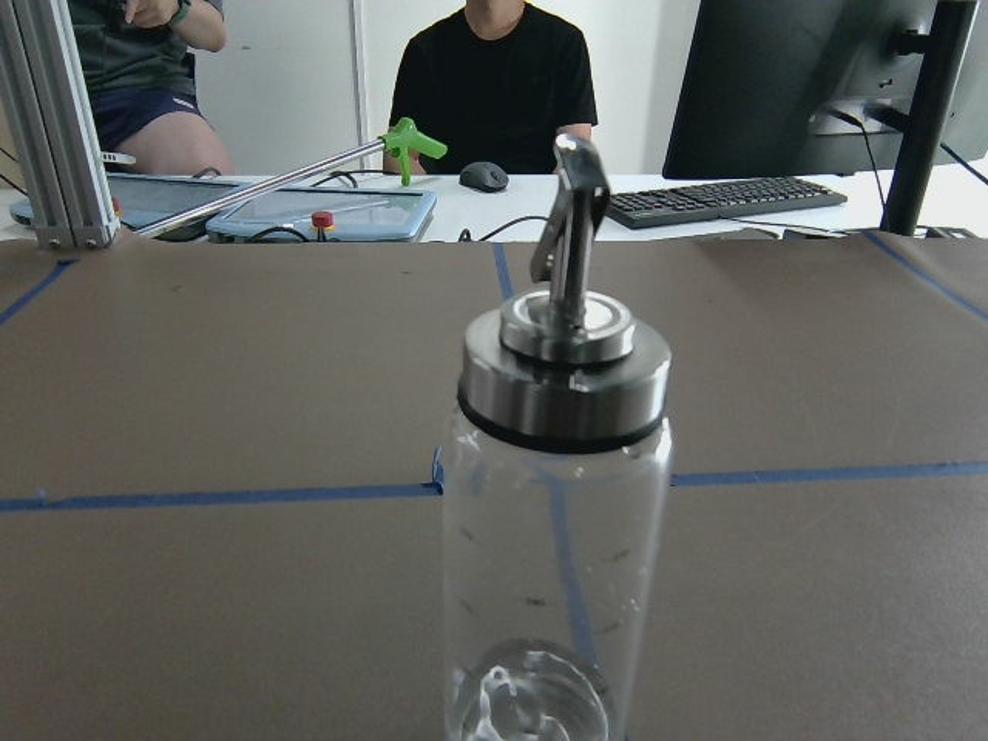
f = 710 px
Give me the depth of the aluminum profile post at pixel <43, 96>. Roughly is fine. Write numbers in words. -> Sixty-one centimetres
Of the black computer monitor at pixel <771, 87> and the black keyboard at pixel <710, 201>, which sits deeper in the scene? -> The black keyboard
